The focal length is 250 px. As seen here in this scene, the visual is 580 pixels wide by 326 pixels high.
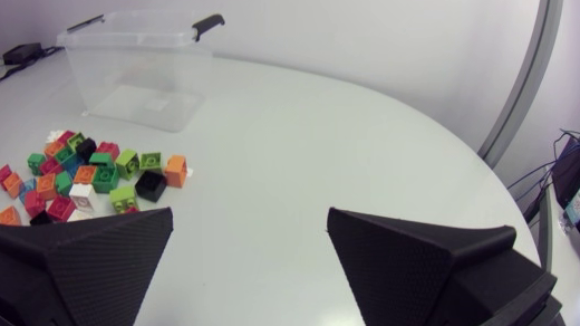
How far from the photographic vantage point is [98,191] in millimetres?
272

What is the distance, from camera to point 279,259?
0.277 metres

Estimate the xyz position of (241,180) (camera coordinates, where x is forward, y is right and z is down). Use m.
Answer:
(0.354, -0.068, 0.025)

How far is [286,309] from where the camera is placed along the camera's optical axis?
0.234 m

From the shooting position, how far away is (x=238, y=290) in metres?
0.239

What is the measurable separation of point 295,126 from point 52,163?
17.06 inches

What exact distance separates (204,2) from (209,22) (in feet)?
1.217

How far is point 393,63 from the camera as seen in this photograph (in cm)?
66.3

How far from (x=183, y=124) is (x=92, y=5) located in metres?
0.704

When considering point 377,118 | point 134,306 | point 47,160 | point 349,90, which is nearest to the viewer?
point 134,306

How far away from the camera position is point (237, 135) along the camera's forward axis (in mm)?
425

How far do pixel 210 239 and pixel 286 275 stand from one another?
96 mm

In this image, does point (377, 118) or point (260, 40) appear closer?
point (377, 118)

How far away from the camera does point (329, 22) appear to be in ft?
1.996

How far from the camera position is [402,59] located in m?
0.651

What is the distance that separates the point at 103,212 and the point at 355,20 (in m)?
0.704

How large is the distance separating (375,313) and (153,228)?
0.088 meters

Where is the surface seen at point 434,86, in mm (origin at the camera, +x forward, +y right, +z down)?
(689, 468, -231)

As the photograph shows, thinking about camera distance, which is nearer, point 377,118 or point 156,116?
point 156,116

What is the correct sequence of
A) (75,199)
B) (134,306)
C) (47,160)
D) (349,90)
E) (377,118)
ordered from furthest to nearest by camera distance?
(349,90), (377,118), (47,160), (75,199), (134,306)

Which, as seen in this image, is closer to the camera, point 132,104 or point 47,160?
point 47,160

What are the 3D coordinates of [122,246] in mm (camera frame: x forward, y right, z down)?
(63, -51, 27)

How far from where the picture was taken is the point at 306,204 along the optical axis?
34.4 cm
